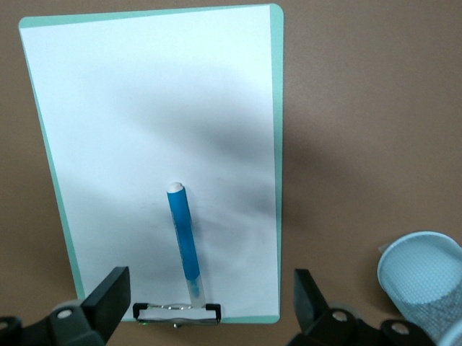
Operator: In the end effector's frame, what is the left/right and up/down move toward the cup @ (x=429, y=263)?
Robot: You'd move 202 mm right and 39 mm down.
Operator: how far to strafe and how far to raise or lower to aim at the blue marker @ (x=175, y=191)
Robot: Roughly 41 mm left and 33 mm up.
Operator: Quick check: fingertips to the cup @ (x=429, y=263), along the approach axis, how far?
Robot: I'd say 99 mm.
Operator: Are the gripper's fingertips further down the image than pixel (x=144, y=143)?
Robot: Yes.
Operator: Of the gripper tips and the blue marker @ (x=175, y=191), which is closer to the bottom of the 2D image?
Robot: The gripper tips are closer to the bottom edge than the blue marker @ (x=175, y=191).
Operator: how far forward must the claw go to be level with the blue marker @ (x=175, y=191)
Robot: Still 98 mm.
